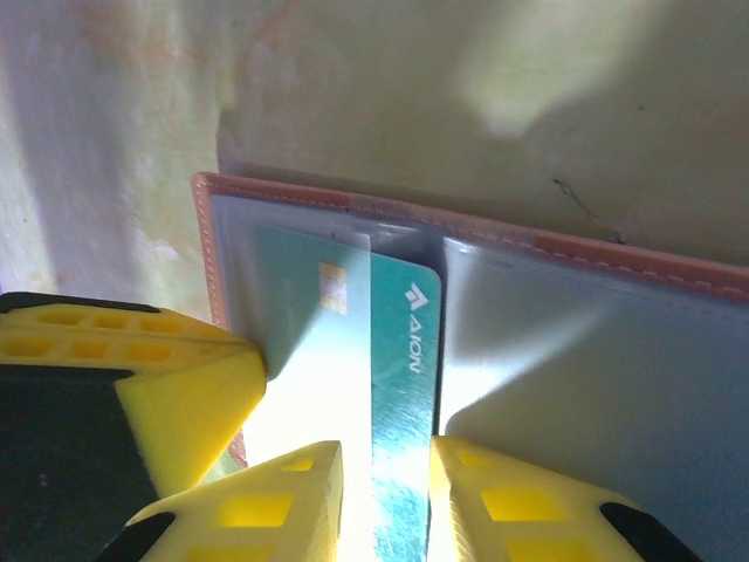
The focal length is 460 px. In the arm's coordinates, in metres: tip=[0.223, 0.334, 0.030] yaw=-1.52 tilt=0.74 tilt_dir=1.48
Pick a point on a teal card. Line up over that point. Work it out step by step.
Teal card: at (407, 351)
Going straight down, the gripper lands at: (419, 434)
Error right in the image ≈ -0.003 m
Error up in the image ≈ 0.019 m
Image right, in the arm's axes = (cos(yaw), sin(yaw)) = (cos(-1.52), sin(-1.52)) = (0.051, -0.999)
Image up, in the arm's axes = (-sin(yaw), cos(yaw)) = (0.999, 0.051)
Move = error right × image right + error up × image up = -0.003 × (0.051, -0.999) + 0.019 × (0.999, 0.051) = (0.019, 0.004) m
New position = tip + move = (0.223, 0.334) + (0.019, 0.004) = (0.242, 0.338) m
Distance to move = √(0.019² + 0.004²) = 0.019 m
Already lined up (within 0.02 m)? 0.019 < 0.02, so yes
